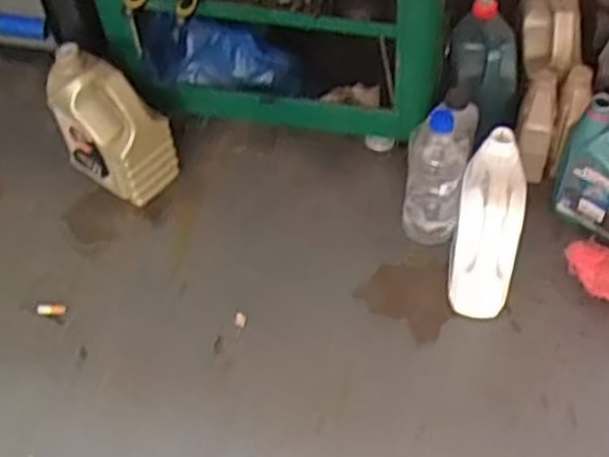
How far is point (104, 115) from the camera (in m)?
1.429
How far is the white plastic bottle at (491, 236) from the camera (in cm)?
133.9
